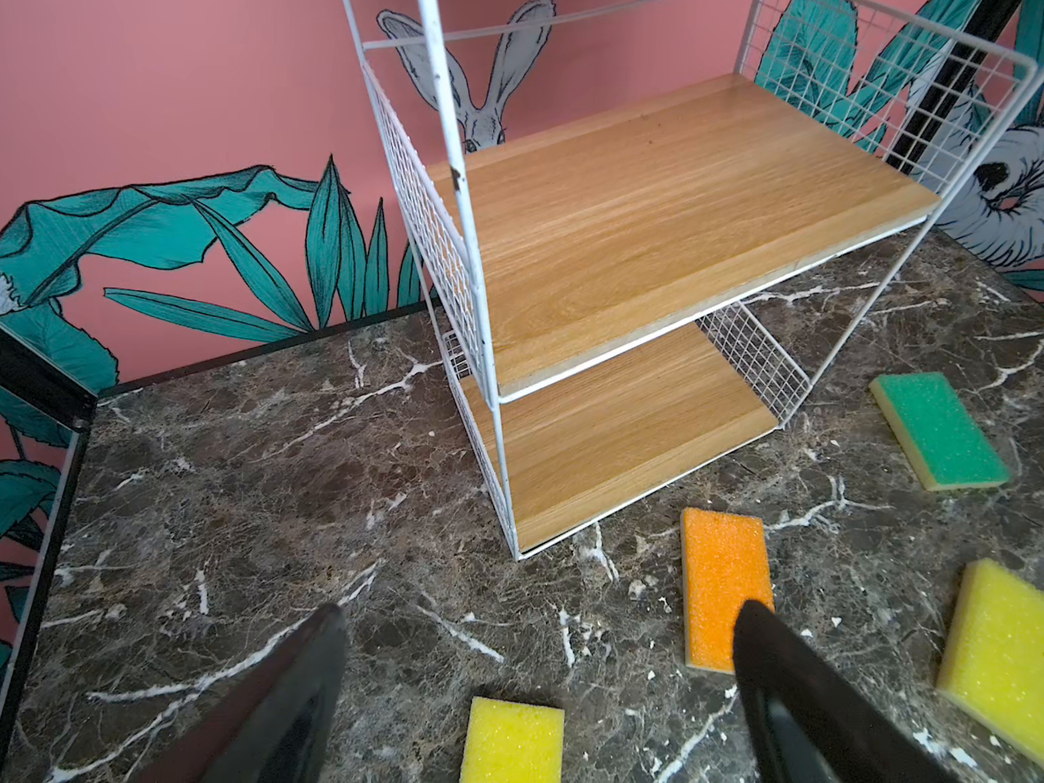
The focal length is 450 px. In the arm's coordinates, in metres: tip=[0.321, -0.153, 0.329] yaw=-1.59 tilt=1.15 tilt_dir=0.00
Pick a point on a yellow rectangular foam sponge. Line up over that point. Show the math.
Yellow rectangular foam sponge: pixel (515, 734)
Going straight down, the gripper lands at: (540, 721)
Gap right in the image ≈ -0.018 m
Gap up in the image ≈ -0.007 m
Image right, in the arm's axes = (cos(yaw), sin(yaw)) = (cos(-1.59), sin(-1.59)) = (-0.019, -1.000)
Image up, in the arm's axes = (-sin(yaw), cos(yaw)) = (1.000, -0.019)
Move = gap right × image right + gap up × image up = -0.018 × (-0.019, -1.000) + (-0.007) × (1.000, -0.019) = (-0.007, 0.018) m
Target = tip + move = (0.321, -0.153) + (-0.007, 0.018) = (0.314, -0.135) m
Distance to move = √((-0.007)² + 0.018²) = 0.019 m
Lined up before the move (within 0.02 m)? 0.019 < 0.02, so yes
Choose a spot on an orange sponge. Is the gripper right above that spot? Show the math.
Orange sponge: pixel (725, 550)
Going straight down, the gripper lands at: (540, 721)
Gap right in the image ≈ 0.161 m
Gap up in the image ≈ 0.110 m
Image right, in the arm's axes = (cos(yaw), sin(yaw)) = (cos(-1.59), sin(-1.59)) = (-0.019, -1.000)
Image up, in the arm's axes = (-sin(yaw), cos(yaw)) = (1.000, -0.019)
Move = gap right × image right + gap up × image up = 0.161 × (-0.019, -1.000) + 0.110 × (1.000, -0.019) = (0.107, -0.163) m
Target = tip + move = (0.321, -0.153) + (0.107, -0.163) = (0.428, -0.316) m
Distance to move = √(0.107² + (-0.163)²) = 0.195 m
Lined up (within 0.02 m)? 0.195 ≥ 0.02, so no
